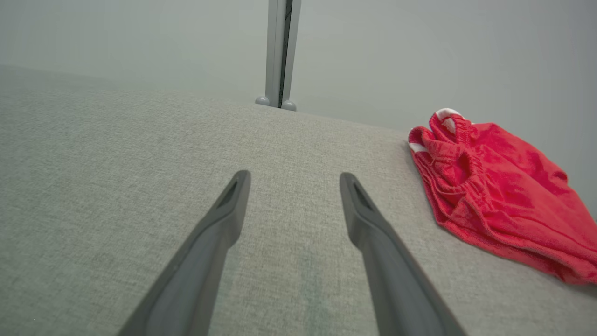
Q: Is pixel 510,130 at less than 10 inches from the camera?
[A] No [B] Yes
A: [A]
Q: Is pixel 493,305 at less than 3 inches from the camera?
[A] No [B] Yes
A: [A]
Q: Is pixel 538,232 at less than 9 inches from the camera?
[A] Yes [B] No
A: [A]
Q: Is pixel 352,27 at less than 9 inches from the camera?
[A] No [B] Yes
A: [A]
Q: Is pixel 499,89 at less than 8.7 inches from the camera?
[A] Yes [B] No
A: [B]
